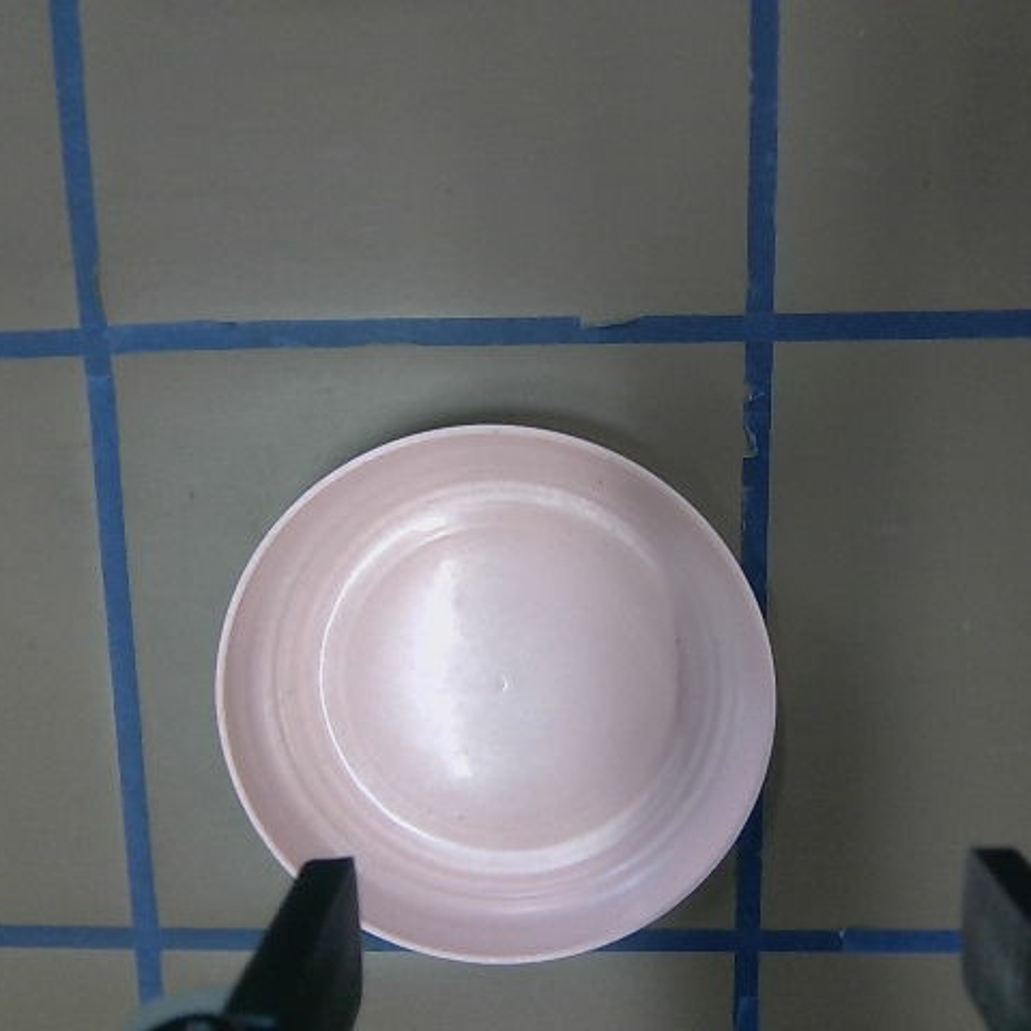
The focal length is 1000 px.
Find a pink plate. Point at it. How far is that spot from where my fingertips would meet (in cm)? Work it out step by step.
Where the fingertips would meet: pixel (654, 876), depth ≈ 16.0 cm
Pink plate: pixel (497, 686), depth ≈ 38.4 cm
Forward = object depth - fingertip depth = 38.4 - 16.0 = 22.4 cm
Right of the fingertips ≈ -4.3 cm
Down from the fingertips ≈ 0.7 cm
Total distance = √(forward² + right² + down²) = √(22.4² + (-4.3)² + 0.7²) = 22.8 cm
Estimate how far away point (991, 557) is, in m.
0.37
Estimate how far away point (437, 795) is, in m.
0.39
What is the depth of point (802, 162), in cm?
34.8
